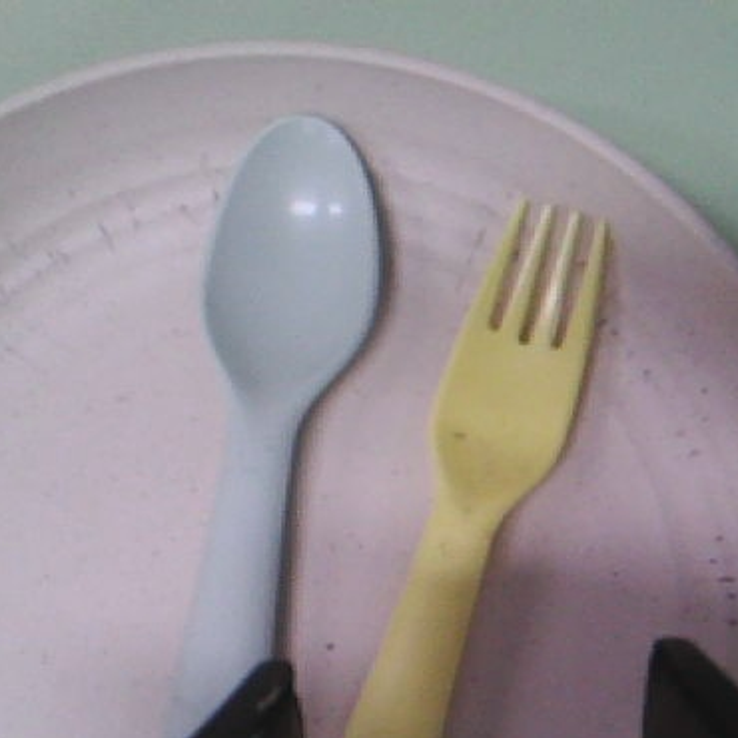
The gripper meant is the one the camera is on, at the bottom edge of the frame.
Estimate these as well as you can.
In the pointing direction, the distance still to close between the jaws and the plate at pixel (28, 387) is 8.0 cm.
Relative to where the gripper currently aims, the yellow fork lies 0.6 cm to the right and 2.2 cm up.
To be level with the yellow fork, the gripper must still advance 8.1 cm.
Pointing the fingers straight at the plate calls for a shift of 8.6 cm to the left and 1.7 cm up.
